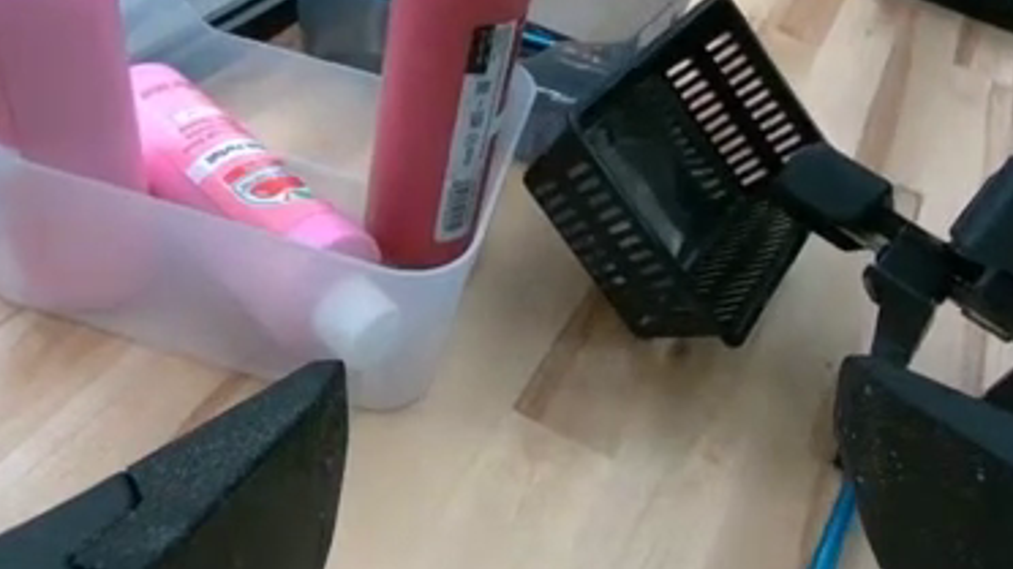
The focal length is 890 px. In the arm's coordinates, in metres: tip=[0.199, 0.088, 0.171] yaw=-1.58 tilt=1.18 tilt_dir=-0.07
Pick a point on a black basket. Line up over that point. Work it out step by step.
Black basket: pixel (665, 153)
Going straight down, the gripper lands: below the picture
Error right in the picture ~ 0.078 m
Error up in the picture ~ 0.245 m
Picture right, in the arm's axes = (cos(yaw), sin(yaw)) = (cos(-1.58), sin(-1.58)) = (-0.009, -1.000)
Picture up, in the arm's axes = (-sin(yaw), cos(yaw)) = (1.000, -0.009)
Move = error right * picture right + error up * picture up = 0.078 * (-0.009, -1.000) + 0.245 * (1.000, -0.009) = (0.244, -0.080) m
Goal = tip + move = (0.199, 0.088) + (0.244, -0.080) = (0.443, 0.008) m
Length of the move = sqrt(0.244**2 + (-0.080)**2) = 0.257 m
Lined up already (within 0.02 m)? 0.257 >= 0.02, so no
